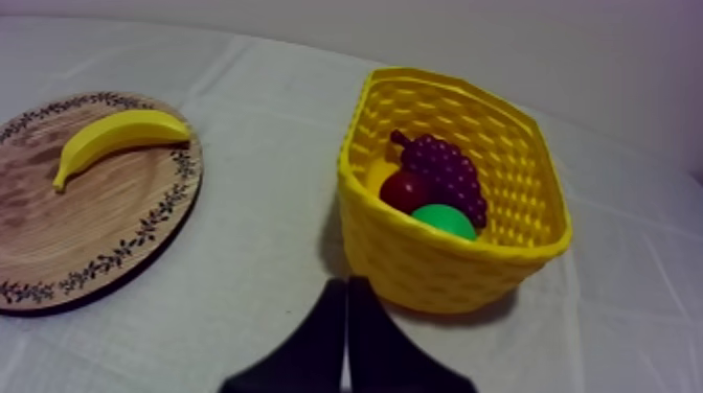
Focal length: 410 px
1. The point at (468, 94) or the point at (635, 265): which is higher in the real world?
the point at (468, 94)
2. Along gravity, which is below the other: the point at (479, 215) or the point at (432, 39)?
the point at (479, 215)
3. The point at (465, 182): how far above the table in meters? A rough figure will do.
0.04 metres
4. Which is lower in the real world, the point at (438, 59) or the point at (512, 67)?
the point at (438, 59)
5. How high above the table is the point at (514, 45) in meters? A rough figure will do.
0.09 metres
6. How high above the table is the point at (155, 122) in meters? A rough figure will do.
0.04 metres
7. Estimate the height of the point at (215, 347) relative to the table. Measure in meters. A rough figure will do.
0.00 metres
